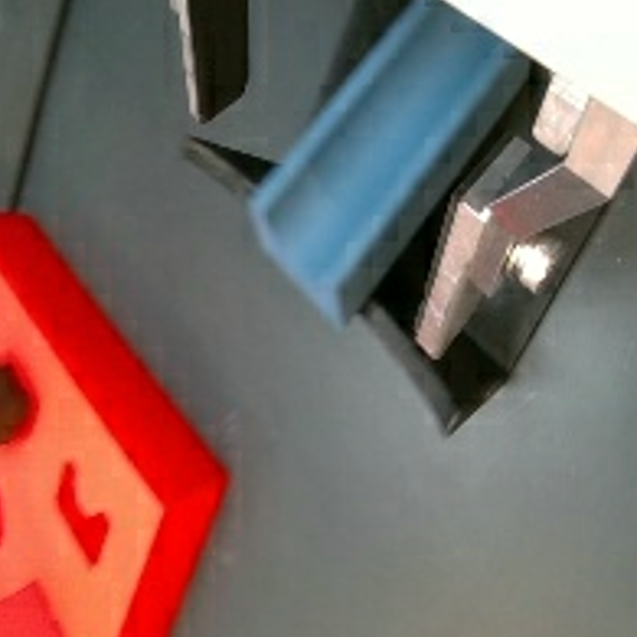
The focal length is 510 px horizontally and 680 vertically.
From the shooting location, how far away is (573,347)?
19.4cm

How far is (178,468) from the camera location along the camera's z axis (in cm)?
26.1

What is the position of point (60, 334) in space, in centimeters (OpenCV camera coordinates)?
(-15.0, 0.7, 28.7)

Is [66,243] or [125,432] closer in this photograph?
[125,432]

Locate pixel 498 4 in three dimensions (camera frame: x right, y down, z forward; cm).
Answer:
(2.5, -3.3, 7.1)

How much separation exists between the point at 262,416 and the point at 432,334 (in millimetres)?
145

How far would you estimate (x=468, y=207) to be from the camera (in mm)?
109

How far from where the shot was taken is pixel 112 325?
1.056 ft

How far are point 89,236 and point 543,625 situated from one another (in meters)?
0.300

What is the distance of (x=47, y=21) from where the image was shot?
329mm

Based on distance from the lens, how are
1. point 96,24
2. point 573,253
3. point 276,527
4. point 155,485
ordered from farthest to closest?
point 96,24, point 276,527, point 155,485, point 573,253

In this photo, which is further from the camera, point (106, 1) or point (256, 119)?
point (106, 1)

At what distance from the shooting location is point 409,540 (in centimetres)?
22.8

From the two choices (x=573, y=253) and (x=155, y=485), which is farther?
(x=155, y=485)

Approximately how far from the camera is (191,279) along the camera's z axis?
28.7 cm

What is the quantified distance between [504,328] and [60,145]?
306 millimetres

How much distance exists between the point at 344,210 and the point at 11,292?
0.760 ft

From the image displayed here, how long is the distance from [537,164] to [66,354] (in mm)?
257

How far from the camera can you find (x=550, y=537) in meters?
0.200

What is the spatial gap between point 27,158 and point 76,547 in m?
0.223

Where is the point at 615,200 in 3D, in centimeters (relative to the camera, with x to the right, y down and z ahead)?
(10.4, -3.1, 18.5)

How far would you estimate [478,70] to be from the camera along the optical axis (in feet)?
0.584

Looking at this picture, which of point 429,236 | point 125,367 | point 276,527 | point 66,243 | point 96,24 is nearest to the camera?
point 429,236
